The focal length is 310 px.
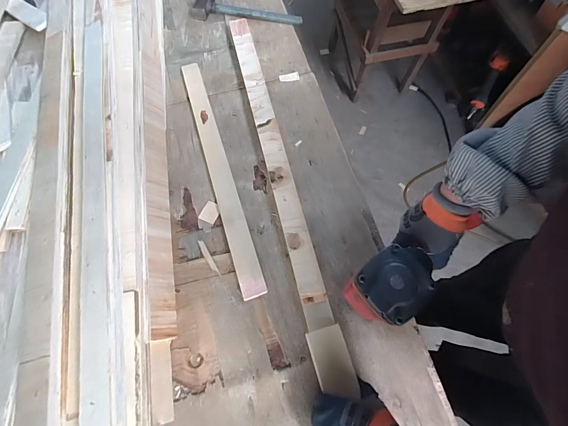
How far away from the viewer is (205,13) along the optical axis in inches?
34.47

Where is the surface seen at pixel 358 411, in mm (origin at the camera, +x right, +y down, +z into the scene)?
(106, 280, 461)

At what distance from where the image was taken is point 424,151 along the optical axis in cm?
143.7

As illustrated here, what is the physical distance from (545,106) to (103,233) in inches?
24.31

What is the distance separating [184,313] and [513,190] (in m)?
0.549

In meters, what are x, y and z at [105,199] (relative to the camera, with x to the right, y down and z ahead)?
(-0.303, -0.023, 0.535)

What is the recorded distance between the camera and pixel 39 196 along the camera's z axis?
56.6cm

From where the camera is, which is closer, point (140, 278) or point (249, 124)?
point (140, 278)

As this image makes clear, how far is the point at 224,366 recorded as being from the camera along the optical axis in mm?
567

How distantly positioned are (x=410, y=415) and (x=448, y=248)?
312 millimetres

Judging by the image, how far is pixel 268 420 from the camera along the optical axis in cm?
53.6

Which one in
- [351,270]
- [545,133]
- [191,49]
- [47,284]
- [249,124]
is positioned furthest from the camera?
[191,49]

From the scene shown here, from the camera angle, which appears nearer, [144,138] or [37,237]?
[37,237]

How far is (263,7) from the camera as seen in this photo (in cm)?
90.0

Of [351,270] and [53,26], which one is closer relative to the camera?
[351,270]

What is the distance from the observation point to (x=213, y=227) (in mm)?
662

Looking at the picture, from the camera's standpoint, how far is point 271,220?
0.659m

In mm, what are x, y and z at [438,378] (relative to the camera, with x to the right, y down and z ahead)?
(265, 283, 553)

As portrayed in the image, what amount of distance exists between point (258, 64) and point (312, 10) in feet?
4.591

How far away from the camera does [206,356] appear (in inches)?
22.72

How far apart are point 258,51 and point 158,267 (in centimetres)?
62.4

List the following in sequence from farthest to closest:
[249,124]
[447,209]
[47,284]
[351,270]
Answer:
1. [249,124]
2. [351,270]
3. [47,284]
4. [447,209]

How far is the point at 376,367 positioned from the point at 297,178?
1.288 ft
